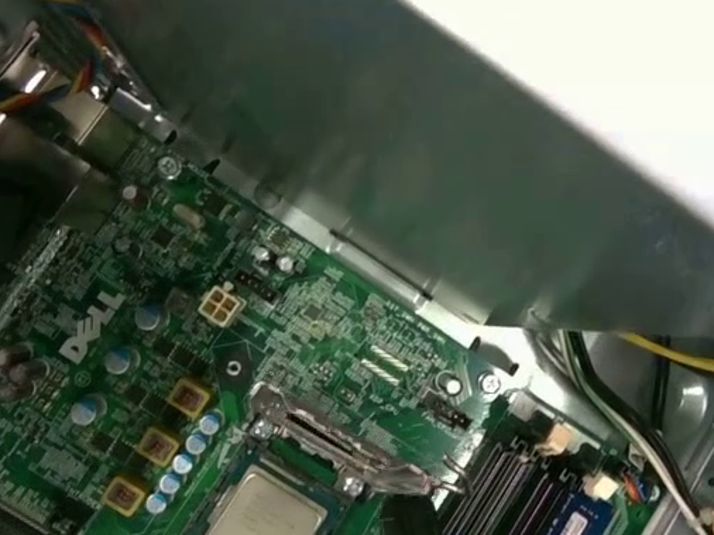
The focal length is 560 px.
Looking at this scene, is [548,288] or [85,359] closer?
[548,288]

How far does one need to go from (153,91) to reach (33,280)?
7.4 centimetres

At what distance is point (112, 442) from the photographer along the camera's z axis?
7.18 inches

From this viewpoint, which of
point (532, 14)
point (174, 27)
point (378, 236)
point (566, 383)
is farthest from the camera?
point (566, 383)

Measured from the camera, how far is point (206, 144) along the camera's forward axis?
7.83 inches

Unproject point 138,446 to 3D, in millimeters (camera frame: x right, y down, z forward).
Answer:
(-69, 57, 176)

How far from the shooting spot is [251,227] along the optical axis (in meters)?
0.193

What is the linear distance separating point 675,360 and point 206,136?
16.3 centimetres

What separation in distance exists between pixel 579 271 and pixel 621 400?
0.144m

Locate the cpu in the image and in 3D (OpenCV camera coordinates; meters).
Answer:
(261,518), at (-0.031, 0.082, 0.178)

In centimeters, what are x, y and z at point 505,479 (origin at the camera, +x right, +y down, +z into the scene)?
(5.2, 7.4, 18.9)

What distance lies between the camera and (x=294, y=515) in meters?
0.179

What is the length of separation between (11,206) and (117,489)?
0.097 metres

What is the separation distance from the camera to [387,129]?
8.7 centimetres

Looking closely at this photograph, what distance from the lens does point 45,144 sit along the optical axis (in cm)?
16.0

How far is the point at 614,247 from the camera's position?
0.075 meters

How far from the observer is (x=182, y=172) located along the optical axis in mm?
194

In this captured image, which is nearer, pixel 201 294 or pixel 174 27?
pixel 174 27
